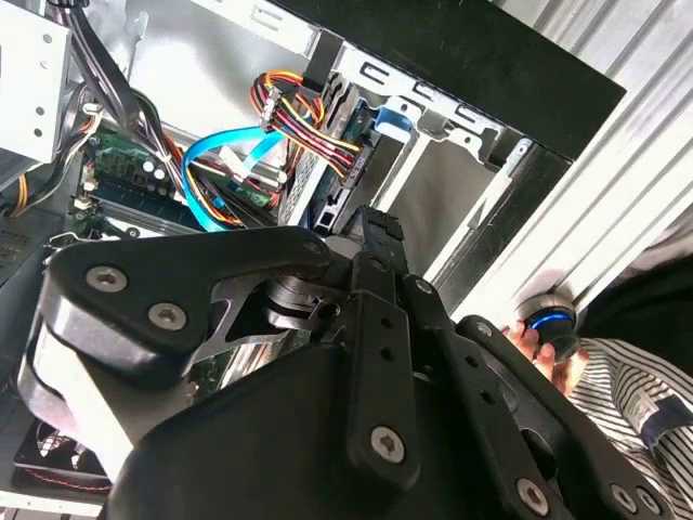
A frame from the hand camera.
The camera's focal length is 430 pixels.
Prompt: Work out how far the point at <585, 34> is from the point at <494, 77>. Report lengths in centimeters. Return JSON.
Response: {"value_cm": 23.1}

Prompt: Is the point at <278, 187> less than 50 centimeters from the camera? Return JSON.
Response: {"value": true}

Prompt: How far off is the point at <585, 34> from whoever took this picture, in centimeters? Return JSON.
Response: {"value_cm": 33.7}

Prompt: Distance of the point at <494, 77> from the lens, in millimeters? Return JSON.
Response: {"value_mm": 176}

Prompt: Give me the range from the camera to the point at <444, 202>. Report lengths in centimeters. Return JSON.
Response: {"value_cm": 30.0}

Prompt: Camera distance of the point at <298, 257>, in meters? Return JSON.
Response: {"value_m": 0.106}

